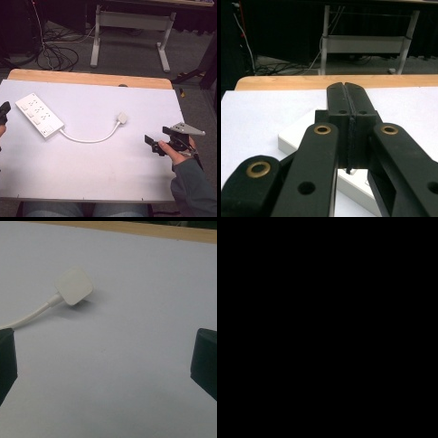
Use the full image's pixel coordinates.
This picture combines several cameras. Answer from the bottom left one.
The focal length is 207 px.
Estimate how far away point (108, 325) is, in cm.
23.4
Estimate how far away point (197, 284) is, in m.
0.262
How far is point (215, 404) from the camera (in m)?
0.163
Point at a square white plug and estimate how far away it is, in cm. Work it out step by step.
Location: (73, 285)
Edge pixels: (60, 295), (87, 276)
Apparent span = sqrt((87 - 60)^2 + (295 - 276)^2) = 33 px
Actual span: about 3.9 cm
Distance = focal length * actual span / apparent span = 207 * 3.9 / 33 = 24.5 cm
